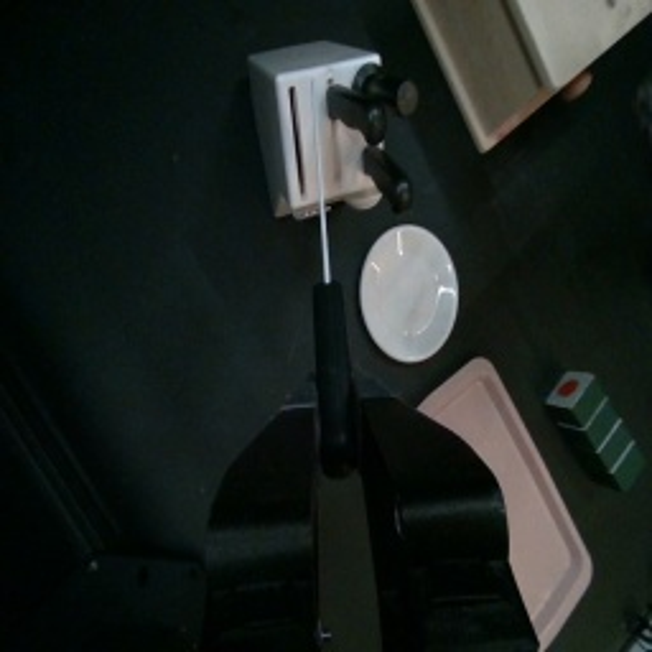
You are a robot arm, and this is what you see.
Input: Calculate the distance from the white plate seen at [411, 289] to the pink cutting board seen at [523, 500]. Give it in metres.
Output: 0.192m.
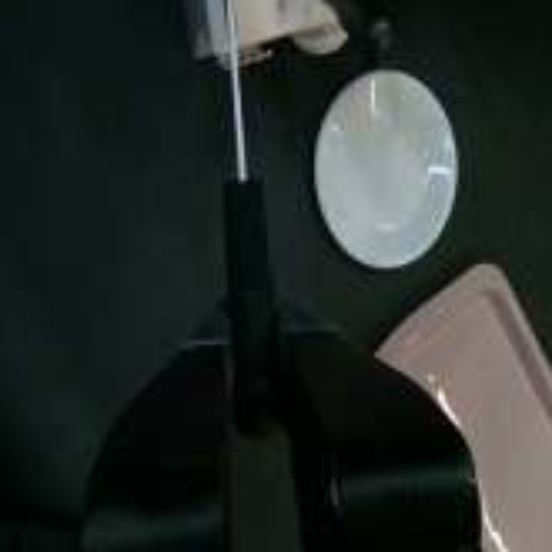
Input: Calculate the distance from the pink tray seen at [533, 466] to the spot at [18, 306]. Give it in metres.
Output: 0.357m.
